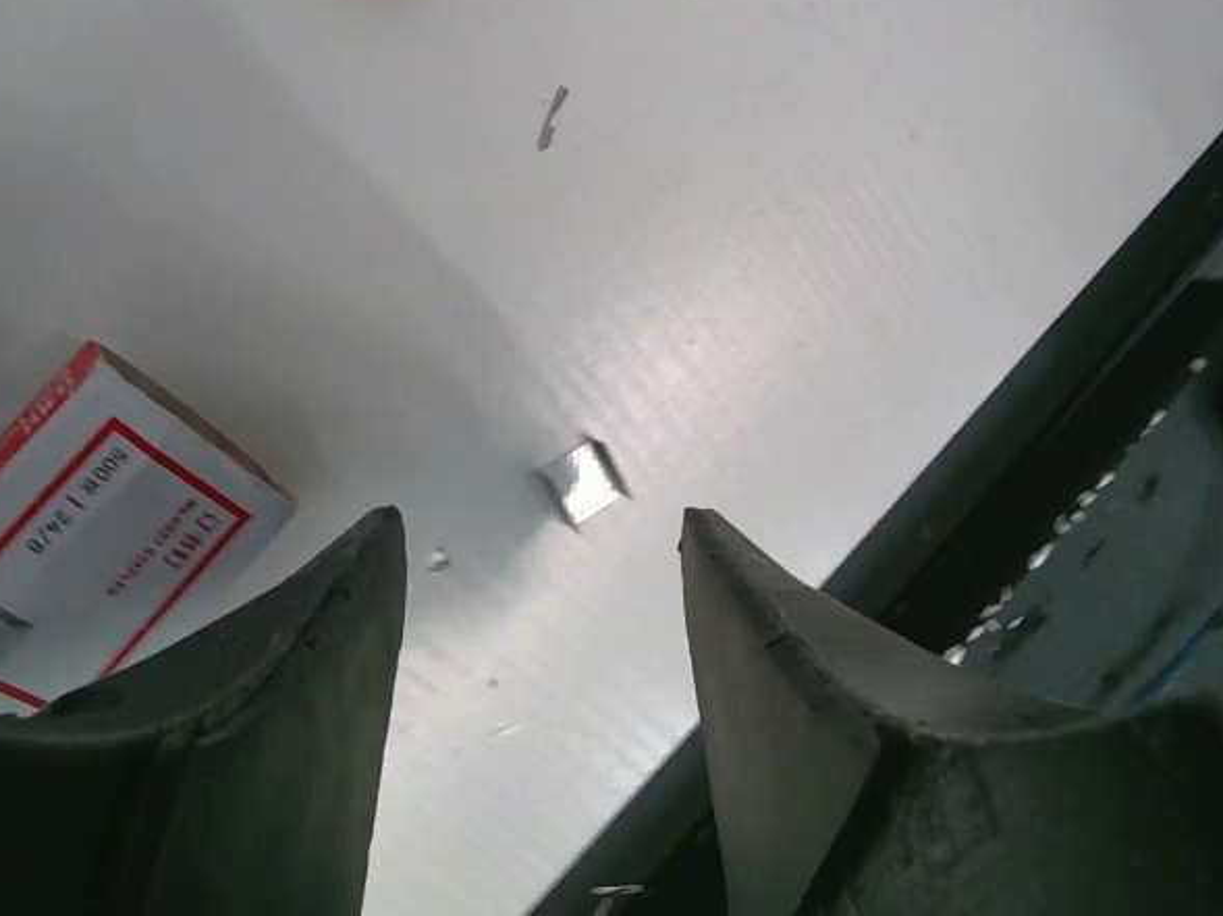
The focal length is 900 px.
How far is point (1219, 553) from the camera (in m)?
0.238
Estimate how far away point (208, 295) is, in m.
0.149
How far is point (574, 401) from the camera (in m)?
0.174
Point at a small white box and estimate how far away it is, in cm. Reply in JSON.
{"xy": [52, 543], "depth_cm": 13.1}
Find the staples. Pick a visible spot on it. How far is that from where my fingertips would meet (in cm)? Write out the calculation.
Where the fingertips would meet: at (542, 529), depth ≈ 14.9 cm
Staples: at (584, 482), depth ≈ 17.7 cm
Ahead = object depth − fingertip depth = 17.7 − 14.9 = 2.8 cm
Right of the fingertips ≈ 0.8 cm
Down from the fingertips ≈ -0.6 cm
Total distance = √(ahead² + right² + down²) = √(2.8² + 0.8² + (-0.6)²) = 3.0 cm
